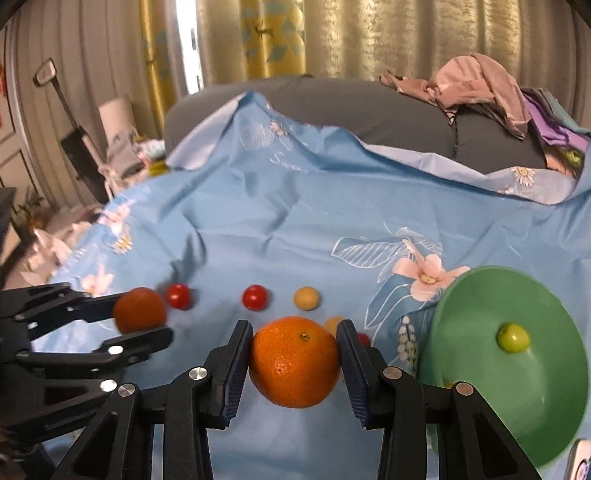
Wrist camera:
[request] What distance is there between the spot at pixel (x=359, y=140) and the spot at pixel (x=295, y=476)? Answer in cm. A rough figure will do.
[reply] 53 cm
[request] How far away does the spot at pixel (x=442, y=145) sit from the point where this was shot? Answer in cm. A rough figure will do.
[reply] 46 cm
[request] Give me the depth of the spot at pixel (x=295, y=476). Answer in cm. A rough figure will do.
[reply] 12 cm
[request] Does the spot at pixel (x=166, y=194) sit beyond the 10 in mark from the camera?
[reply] yes
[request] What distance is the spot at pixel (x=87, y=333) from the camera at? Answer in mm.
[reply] 233 mm
